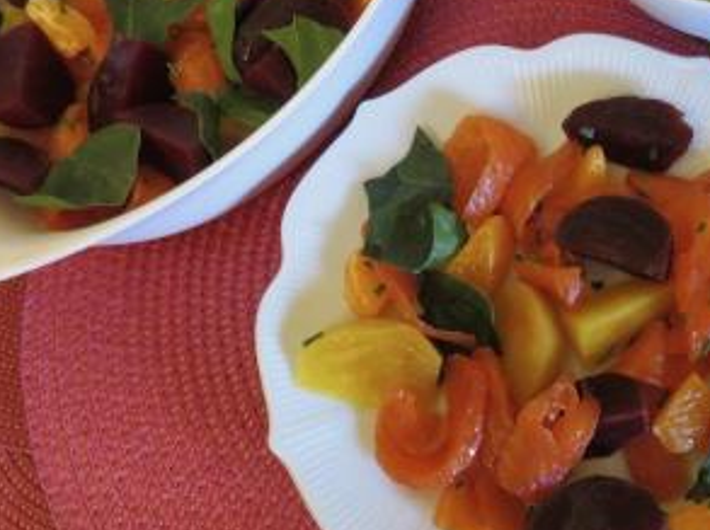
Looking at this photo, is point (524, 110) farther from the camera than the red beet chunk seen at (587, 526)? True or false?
true
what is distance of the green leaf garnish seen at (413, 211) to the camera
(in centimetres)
55.7cm
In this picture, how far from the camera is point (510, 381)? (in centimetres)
54.6cm
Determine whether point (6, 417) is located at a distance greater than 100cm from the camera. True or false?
false
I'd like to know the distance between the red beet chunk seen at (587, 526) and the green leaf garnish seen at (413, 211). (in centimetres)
13.8cm
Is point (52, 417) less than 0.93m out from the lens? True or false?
true
